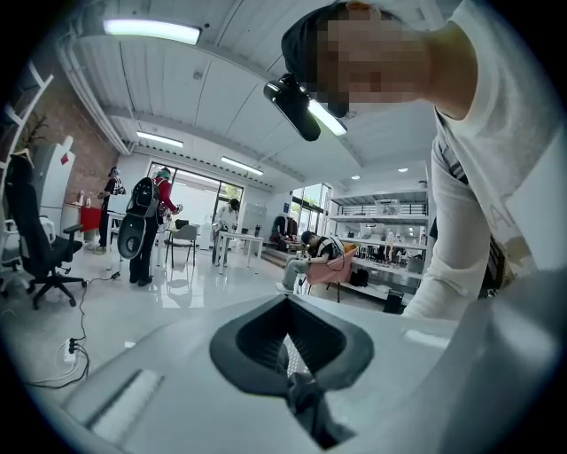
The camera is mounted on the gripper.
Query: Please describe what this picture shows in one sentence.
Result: A fisheye view shows a bright indoor workspace with a person in a cap and a white top leaning in close at the right, a dark gripper at the bottom, and several other people, chairs, tables and shelves in the background.
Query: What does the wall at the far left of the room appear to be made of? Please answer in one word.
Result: Brick
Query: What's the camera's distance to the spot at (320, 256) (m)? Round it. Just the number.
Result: 1.9
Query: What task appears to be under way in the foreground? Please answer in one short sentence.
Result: The gripper appears to be handling a piece of dark material on a pale surface, although the exact task is unclear.
